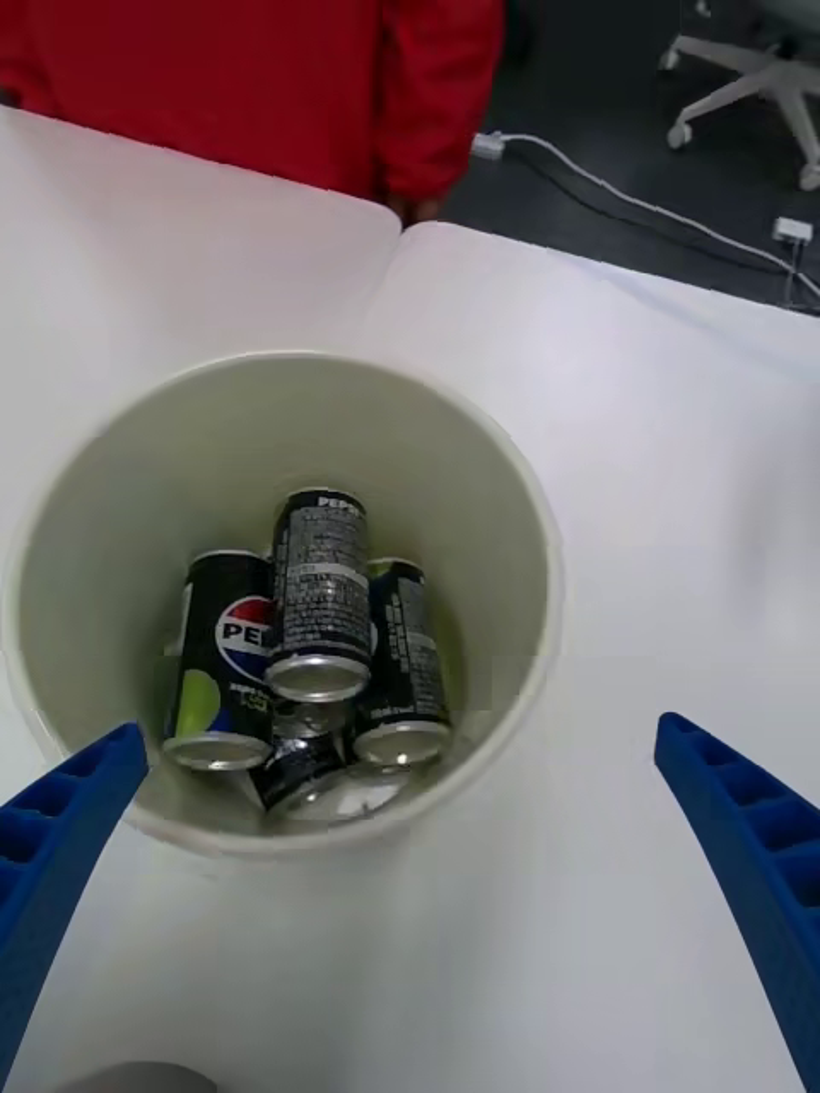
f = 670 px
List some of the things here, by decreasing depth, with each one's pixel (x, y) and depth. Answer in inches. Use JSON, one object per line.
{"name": "white power strip", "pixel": [486, 146], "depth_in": 80.9}
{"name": "white power strip", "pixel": [786, 229], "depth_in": 77.4}
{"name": "black pepsi can", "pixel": [296, 771], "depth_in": 13.8}
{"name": "white bucket", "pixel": [205, 460], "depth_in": 12.9}
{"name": "black pepsi can", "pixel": [404, 719], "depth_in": 12.8}
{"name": "black pepsi can", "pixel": [320, 637], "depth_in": 12.2}
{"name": "black pepsi can", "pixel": [222, 704], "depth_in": 12.2}

